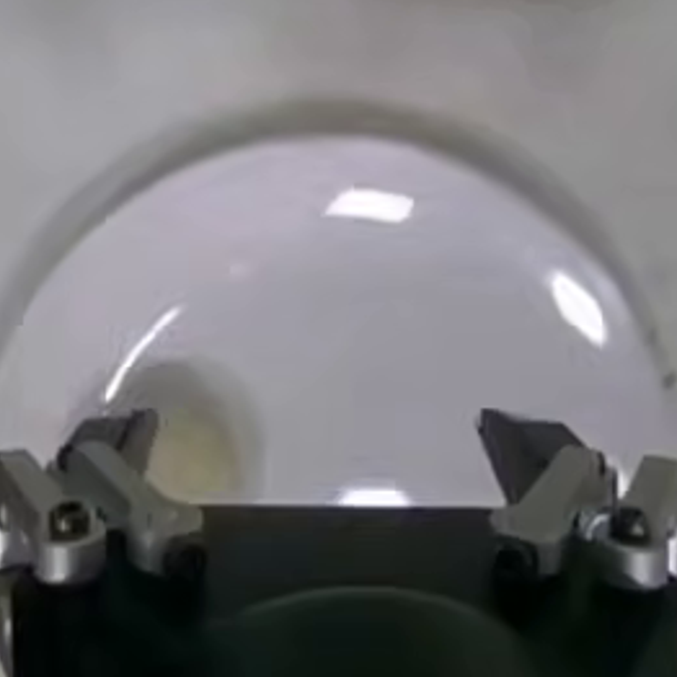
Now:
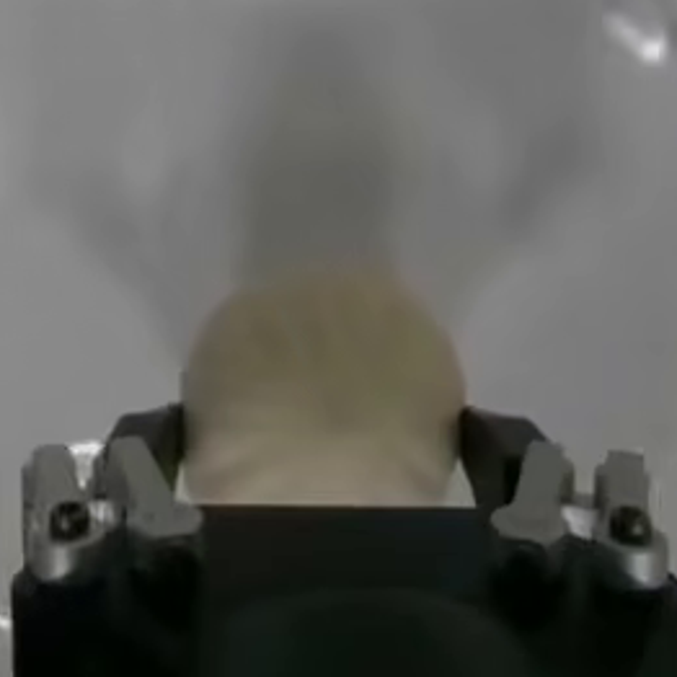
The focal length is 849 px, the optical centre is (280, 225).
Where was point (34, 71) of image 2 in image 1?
[217, 363]
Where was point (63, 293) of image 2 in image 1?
hidden
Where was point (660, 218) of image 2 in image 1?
hidden
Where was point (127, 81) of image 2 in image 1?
[281, 377]
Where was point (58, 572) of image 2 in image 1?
on the gripper
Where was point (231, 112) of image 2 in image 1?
[352, 407]
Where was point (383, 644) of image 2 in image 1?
on the gripper
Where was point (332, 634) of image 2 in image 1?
on the gripper
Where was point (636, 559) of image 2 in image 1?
on the gripper
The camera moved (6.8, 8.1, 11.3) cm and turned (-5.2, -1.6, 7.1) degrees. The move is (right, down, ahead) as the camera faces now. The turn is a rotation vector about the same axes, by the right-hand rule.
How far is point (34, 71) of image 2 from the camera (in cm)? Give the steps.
In image 1: (217, 363)
Lens distortion: small
Without the rotation = (217, 363) rotated by (5.2, 1.6, -7.1) degrees = (254, 290)
Shift in x = 254 - 34 = 220 px
Pixels from centre = 254 - 280 = -26 px
Depth = (focal length * move right - pixels from centre * move ahead) / shift = (849 * 6.8 - (-26) * 11.3) / 220 = (5773.2 - (-293.8)) / 220 = 6067 / 220 = 27.6 cm
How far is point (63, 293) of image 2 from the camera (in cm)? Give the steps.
In image 1: hidden, so can't triangulate
Estimated depth ~ 28.1 cm
